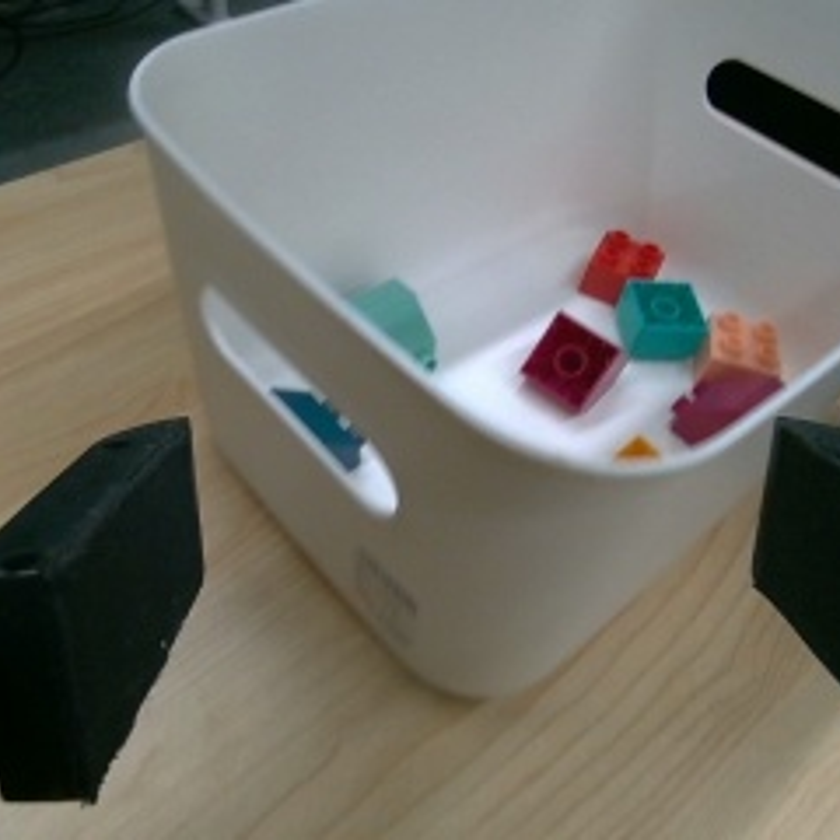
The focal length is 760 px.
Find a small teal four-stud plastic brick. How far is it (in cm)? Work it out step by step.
Pixel: (663, 323)
Edge pixels: (617, 320), (705, 320)
Size in pixels = 705 - 617 = 88 px
Real size ~ 3.8 cm
Distance = focal length * real size / size in pixels = 760 * 3.8 / 88 = 32.8 cm
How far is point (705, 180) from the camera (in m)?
0.353
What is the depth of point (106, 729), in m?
0.074
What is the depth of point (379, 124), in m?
0.282
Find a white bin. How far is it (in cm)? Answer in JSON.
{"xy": [421, 141], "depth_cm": 30.2}
